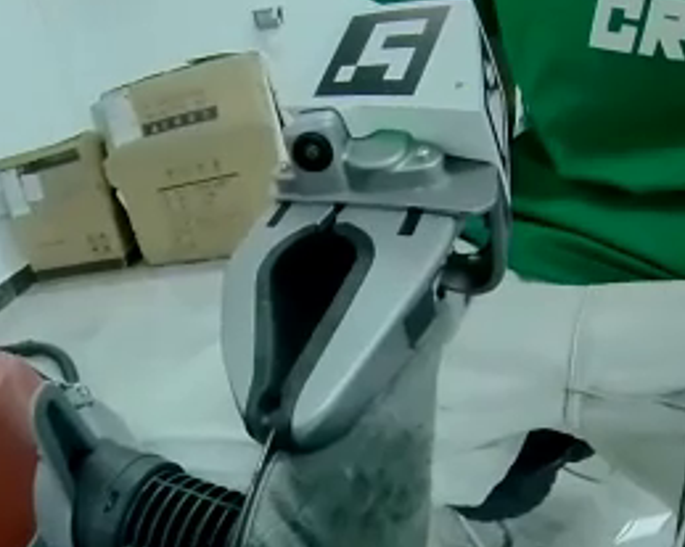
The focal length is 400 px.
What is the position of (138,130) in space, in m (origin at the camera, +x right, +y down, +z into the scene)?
(-0.616, -0.487, 1.170)

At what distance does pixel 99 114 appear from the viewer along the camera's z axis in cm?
120.4

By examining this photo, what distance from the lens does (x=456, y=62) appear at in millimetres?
161

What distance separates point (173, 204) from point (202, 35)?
1.689m

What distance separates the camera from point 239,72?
116.3cm

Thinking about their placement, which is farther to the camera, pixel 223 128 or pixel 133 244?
pixel 133 244

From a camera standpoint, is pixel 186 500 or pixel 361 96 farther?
pixel 361 96

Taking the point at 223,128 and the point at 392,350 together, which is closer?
the point at 392,350

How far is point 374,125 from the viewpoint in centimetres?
17.8

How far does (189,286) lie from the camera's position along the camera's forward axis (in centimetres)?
121.1

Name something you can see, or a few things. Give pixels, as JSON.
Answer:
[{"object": "dust bag", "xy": [361, 474]}]

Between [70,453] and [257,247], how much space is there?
126 millimetres

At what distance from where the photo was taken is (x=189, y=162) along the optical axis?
1.226 m

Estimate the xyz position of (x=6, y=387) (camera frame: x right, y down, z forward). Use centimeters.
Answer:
(-13.9, 4.3, 12.3)

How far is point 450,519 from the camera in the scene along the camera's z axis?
19.47 inches

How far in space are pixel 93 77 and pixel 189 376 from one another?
2177 mm

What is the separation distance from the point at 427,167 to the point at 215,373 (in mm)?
746

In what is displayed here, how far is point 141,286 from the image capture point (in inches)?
48.51
